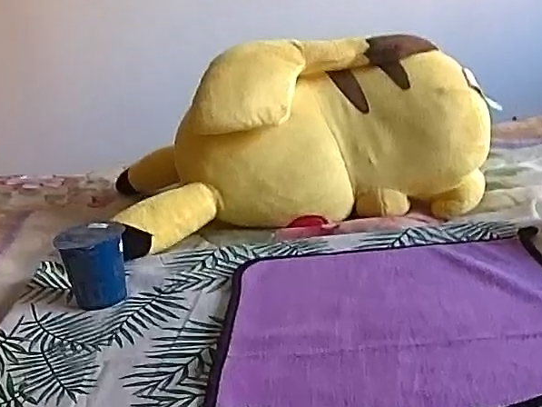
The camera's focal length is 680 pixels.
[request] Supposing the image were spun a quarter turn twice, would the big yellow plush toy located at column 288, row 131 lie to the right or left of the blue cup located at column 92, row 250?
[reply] left
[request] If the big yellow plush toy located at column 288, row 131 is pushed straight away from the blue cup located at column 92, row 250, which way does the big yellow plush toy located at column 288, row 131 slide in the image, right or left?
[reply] right
